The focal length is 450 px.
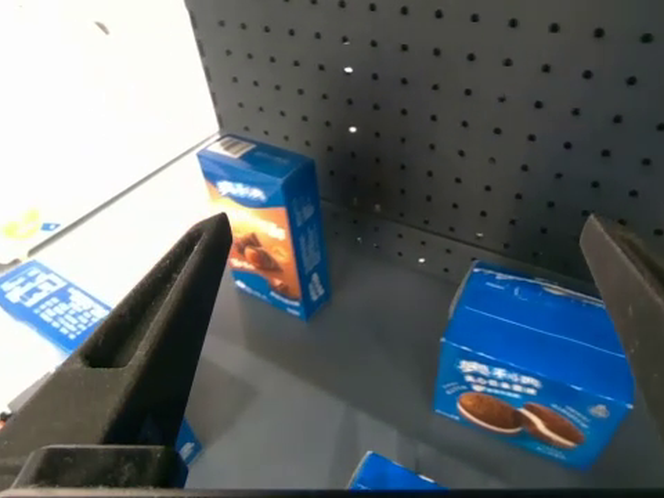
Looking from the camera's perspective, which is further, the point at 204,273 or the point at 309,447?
the point at 309,447

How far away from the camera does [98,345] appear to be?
0.086m

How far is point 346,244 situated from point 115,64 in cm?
207.5

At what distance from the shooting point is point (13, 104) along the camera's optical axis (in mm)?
1834

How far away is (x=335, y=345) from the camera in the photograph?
1.289 ft

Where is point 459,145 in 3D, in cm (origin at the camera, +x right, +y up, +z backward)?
(10.1, 8.1, -34.9)

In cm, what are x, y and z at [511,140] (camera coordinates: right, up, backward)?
(13.2, 8.0, -32.3)

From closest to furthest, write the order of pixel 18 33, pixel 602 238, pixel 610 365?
pixel 602 238, pixel 610 365, pixel 18 33

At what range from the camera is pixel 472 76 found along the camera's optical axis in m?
0.311

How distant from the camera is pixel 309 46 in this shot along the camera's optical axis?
372 millimetres

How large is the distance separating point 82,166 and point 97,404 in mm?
2311

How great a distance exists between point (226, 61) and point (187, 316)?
0.392 meters

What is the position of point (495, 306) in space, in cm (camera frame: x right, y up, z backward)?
(10.9, -3.8, -29.2)

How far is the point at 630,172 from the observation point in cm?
29.0

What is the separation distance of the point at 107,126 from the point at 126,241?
6.181 feet

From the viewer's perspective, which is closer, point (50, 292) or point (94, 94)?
point (50, 292)

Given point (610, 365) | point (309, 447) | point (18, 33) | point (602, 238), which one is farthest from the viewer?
point (18, 33)

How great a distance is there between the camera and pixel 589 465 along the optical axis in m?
0.285

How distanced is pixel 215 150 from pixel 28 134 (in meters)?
1.931

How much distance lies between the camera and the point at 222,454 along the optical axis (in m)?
0.331

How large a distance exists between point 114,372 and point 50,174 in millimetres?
2244

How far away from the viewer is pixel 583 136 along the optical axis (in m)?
0.293

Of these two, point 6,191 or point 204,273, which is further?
point 6,191
